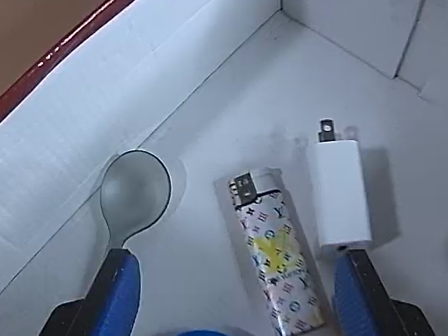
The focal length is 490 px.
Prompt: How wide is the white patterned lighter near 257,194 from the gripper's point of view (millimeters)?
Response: 22 mm

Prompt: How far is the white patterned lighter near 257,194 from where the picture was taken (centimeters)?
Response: 23.0 cm

